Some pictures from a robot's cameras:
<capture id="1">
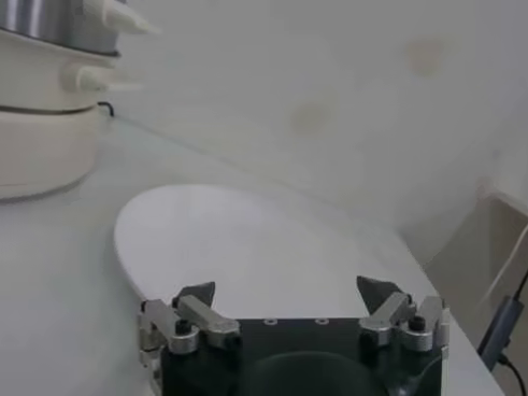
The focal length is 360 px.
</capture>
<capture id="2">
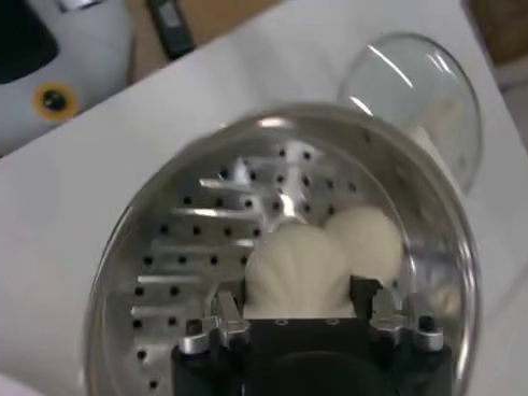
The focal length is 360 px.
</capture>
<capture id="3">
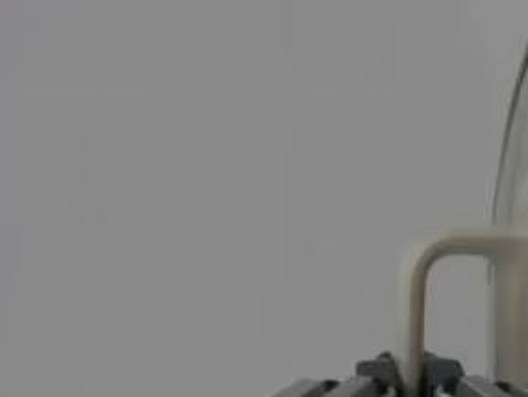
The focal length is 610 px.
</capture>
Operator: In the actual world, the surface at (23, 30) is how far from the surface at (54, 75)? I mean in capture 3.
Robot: About 0.044 meters
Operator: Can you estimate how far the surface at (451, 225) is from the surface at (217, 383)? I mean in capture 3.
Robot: About 0.250 meters
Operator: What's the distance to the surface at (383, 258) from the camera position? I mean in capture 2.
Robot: About 0.290 meters
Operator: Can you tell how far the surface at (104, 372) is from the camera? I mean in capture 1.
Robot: About 0.215 meters
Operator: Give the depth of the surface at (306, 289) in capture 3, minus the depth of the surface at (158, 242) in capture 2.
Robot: 0.275 meters
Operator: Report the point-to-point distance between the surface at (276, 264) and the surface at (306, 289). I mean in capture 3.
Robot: About 0.035 meters
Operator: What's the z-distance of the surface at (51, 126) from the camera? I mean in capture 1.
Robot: About 0.323 meters
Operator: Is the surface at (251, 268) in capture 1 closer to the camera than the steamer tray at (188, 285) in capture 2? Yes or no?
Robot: No
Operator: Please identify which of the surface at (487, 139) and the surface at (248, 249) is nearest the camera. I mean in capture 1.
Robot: The surface at (248, 249)
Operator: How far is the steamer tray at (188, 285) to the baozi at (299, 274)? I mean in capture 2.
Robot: About 0.122 meters
